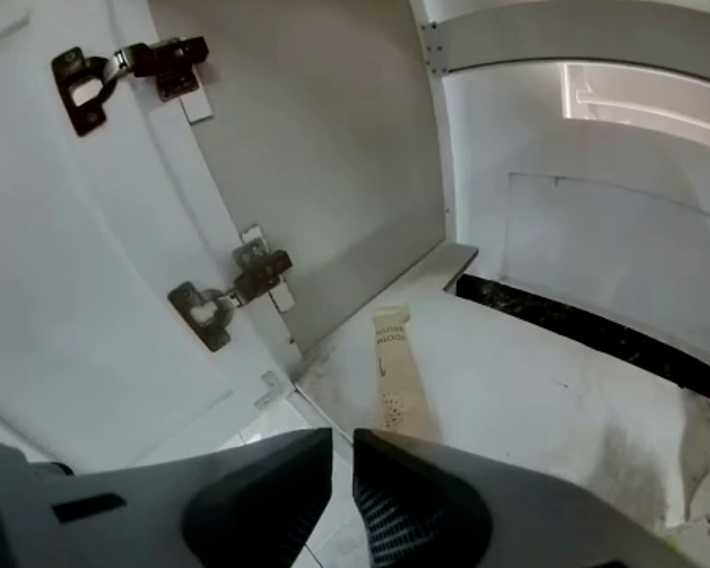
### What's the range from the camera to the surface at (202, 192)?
0.155 metres

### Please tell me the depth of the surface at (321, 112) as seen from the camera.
0.217 metres

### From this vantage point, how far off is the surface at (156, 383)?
0.151 metres

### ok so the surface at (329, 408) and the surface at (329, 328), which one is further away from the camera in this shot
The surface at (329, 328)

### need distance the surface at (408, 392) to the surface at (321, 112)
0.292 metres

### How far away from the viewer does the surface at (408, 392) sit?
0.212 metres

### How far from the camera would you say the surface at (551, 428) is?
0.144 metres

